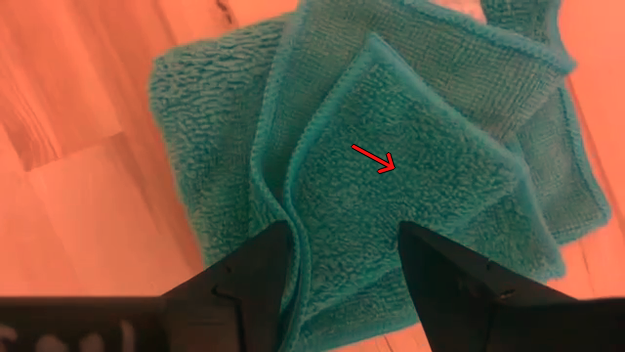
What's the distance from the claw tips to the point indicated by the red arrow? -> 1.2 inches in a straight line.
